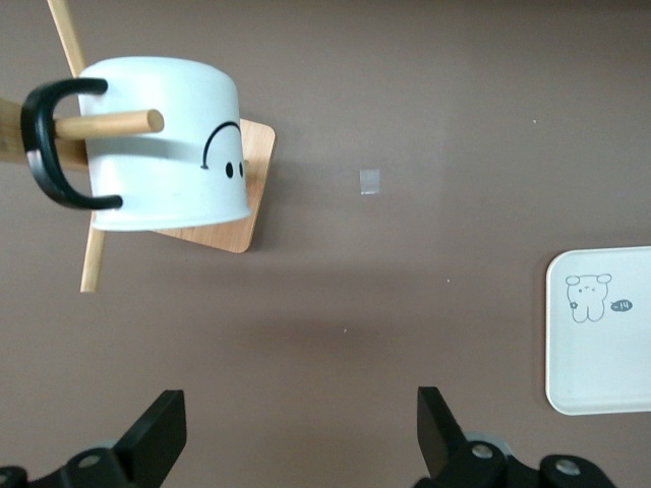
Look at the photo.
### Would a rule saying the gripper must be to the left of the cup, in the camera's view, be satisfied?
No.

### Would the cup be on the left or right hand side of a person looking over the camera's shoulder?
Left.

